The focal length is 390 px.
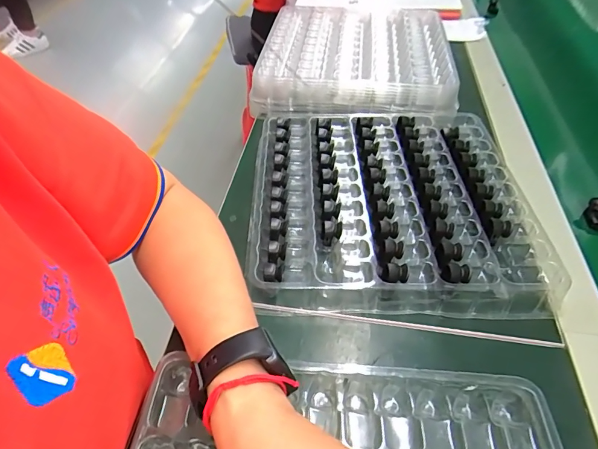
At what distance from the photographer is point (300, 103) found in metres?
0.503

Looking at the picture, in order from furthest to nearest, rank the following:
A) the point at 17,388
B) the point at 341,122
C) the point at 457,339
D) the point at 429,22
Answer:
the point at 429,22 → the point at 341,122 → the point at 457,339 → the point at 17,388

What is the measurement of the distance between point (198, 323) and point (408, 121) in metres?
0.345

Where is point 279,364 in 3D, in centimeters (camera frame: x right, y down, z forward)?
(-1.1, 7.6, 20.8)

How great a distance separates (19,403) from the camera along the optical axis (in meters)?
0.149

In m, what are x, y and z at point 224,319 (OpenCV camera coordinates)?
(-0.044, 0.056, 0.225)

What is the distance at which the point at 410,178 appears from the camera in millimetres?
391

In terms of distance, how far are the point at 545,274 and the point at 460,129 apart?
0.201m

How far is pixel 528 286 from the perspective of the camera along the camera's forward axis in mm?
312

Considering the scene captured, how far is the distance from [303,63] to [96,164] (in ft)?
1.198

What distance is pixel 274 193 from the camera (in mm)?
377

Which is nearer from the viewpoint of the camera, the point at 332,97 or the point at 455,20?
the point at 332,97

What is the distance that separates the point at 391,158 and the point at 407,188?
5.0cm

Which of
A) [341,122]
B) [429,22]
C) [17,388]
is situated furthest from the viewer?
[429,22]

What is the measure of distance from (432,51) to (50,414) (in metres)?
0.605

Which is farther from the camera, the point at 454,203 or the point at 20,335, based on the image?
the point at 454,203

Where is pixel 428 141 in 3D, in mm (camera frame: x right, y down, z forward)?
(145, -93, 449)

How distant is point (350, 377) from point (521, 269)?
172mm

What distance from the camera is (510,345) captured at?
30.3cm

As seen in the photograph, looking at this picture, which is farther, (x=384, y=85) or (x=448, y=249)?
(x=384, y=85)

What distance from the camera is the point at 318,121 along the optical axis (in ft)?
1.507

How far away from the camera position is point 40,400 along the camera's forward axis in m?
0.157

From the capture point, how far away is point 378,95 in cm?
49.2
